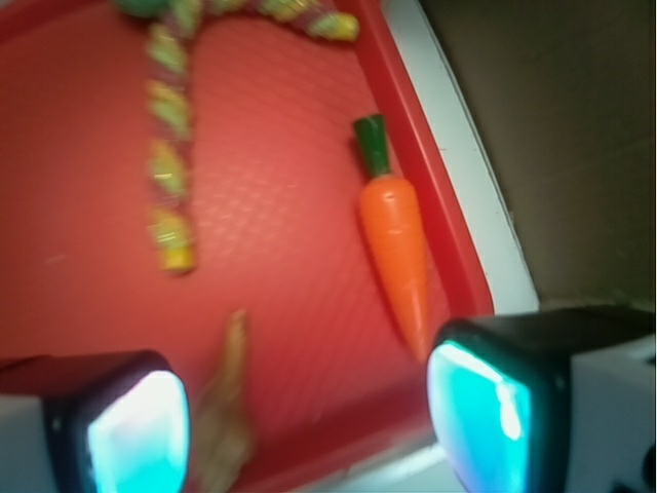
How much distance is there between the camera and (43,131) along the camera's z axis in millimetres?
178

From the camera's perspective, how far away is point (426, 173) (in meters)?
0.18

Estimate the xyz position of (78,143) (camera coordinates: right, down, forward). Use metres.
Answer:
(-0.130, -0.060, 0.180)

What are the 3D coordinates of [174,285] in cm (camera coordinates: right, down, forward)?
(-7.3, 1.8, 17.8)

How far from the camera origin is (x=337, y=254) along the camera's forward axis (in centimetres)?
19.1

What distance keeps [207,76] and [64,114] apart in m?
0.09

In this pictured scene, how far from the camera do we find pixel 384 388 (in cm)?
18.3

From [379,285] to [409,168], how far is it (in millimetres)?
68

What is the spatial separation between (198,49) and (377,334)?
0.19m

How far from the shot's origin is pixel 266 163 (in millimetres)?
190

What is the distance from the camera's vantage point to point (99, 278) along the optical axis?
17.5cm

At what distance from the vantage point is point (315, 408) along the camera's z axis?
179mm

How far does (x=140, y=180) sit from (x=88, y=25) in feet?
0.35

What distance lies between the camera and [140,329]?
17.4 centimetres

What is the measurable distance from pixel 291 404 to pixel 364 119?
0.523 ft

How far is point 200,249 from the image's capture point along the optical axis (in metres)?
0.18

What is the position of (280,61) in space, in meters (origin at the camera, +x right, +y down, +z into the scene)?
(-0.019, -0.113, 0.197)

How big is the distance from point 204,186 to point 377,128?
100 mm
